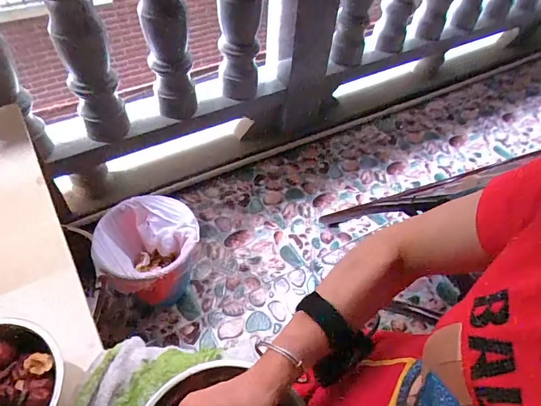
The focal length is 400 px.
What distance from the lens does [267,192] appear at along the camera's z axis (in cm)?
123.2

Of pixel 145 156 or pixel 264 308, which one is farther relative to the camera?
pixel 145 156

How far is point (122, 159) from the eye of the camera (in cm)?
113.2

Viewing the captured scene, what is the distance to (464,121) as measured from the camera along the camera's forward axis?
1640 millimetres

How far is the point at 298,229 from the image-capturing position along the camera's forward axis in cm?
113.5

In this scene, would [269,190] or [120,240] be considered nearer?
[120,240]

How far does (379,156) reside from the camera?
1380 millimetres

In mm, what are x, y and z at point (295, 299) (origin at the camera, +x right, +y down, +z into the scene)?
(62, 241, 994)

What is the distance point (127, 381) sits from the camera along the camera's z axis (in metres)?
0.471

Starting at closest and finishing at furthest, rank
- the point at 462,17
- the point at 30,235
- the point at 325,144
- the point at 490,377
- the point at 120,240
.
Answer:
the point at 490,377 < the point at 120,240 < the point at 30,235 < the point at 325,144 < the point at 462,17

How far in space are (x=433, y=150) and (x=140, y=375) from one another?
49.67 inches

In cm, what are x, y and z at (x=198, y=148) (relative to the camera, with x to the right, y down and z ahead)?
(-22.9, -17.3, 126.6)

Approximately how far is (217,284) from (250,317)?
0.128 metres

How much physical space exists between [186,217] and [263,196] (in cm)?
38.3

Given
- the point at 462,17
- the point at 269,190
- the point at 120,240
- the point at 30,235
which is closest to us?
the point at 120,240

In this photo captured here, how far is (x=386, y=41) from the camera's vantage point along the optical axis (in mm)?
1454

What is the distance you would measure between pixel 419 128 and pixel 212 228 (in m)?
0.940

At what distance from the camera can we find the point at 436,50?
1.599 metres

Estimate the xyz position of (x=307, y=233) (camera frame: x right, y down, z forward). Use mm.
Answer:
(103, 87, 1119)

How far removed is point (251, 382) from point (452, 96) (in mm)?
1695

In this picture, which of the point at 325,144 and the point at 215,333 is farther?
the point at 325,144

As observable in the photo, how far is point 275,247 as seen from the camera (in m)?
1.091

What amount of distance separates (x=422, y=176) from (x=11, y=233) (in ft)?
4.016
